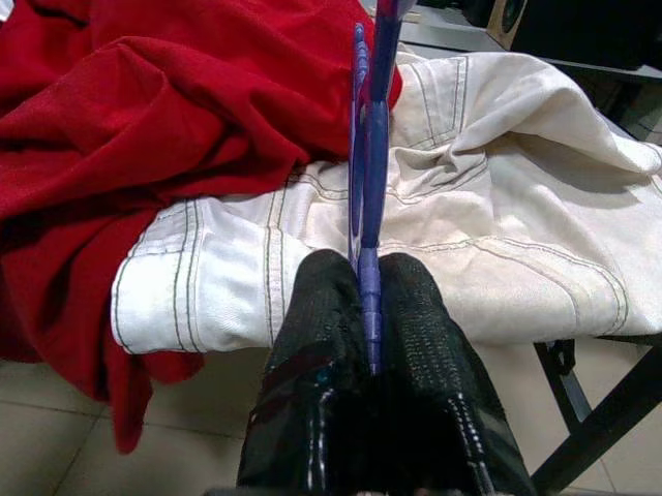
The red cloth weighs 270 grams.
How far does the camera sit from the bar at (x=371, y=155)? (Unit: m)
0.075 metres.
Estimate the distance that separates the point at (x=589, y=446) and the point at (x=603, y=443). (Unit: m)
0.018 metres.
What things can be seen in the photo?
There is a red cloth, a white garment with visible stitching, a purple plastic object held by black gripper fingers, a dark metal leg and a tiled floor.
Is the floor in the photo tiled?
Yes, the floor is covered in light-coloured tiles.
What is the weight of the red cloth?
The red cloth weighs 270 grams.
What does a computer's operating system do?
It manages the computer's hardware and lets other programs run on it.
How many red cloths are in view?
One red cloth.
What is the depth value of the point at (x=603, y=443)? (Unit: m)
0.427 metres.
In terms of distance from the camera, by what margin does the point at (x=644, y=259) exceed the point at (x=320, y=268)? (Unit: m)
0.198 metres.
